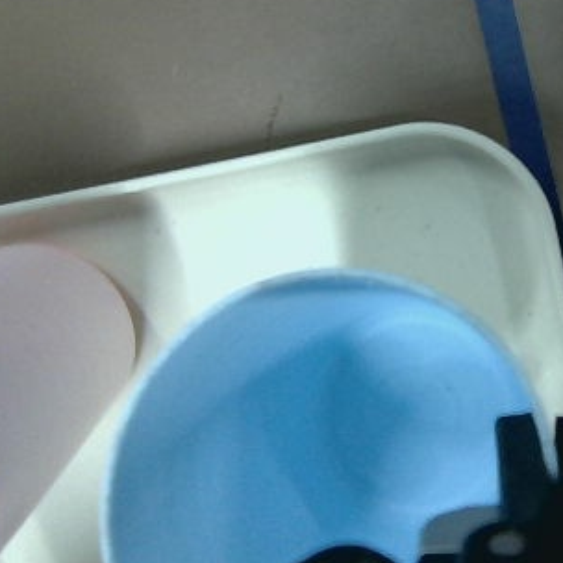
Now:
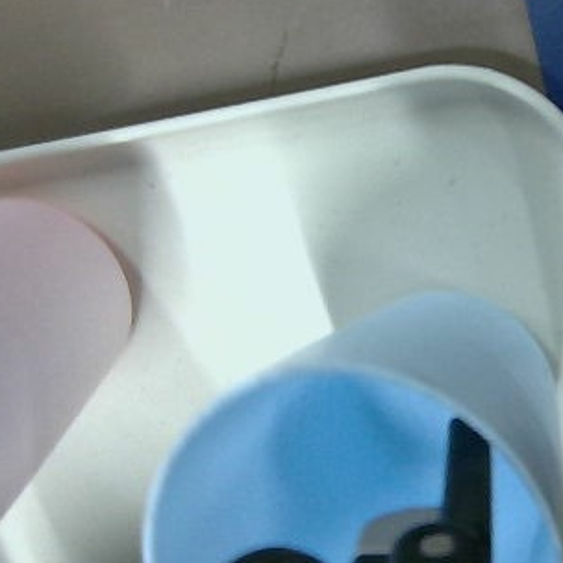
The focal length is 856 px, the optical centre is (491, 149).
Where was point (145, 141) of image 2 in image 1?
[150, 191]
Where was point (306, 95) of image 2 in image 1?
[298, 150]
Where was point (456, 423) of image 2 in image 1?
on the gripper
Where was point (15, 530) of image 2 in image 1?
[18, 561]
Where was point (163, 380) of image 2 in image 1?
hidden
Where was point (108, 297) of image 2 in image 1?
[116, 333]
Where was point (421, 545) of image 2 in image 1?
on the gripper
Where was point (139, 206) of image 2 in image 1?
[146, 251]
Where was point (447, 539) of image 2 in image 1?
on the gripper
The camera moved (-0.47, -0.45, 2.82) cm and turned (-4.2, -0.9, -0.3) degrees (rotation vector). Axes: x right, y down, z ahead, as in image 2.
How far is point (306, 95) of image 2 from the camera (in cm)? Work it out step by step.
In image 1: (298, 150)
Lens distortion: small
Corrected for the turn = (298, 150) rotated by (4.2, 0.9, 0.3) degrees = (312, 86)
Shift in y = 86 - 95 = -9 px, too small to triangulate
Depth by eye ~ 21.1 cm
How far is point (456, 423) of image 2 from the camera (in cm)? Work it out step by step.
In image 1: it moves with the camera, so can't triangulate
Depth by eye ~ 15.3 cm
